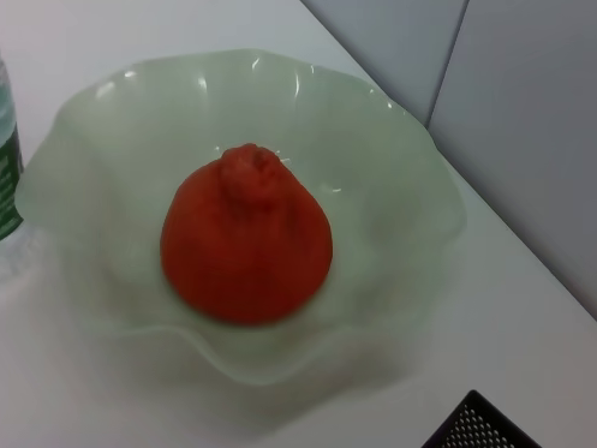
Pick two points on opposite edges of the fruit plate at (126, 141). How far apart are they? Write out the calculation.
True size ≈ 20.7 cm
Opposite edges: (45, 139), (440, 280)
Apparent size = √((440 − 45)² + (280 − 139)²) = 419 px
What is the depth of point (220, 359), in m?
0.335
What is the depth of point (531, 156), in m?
0.437
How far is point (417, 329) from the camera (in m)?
0.386
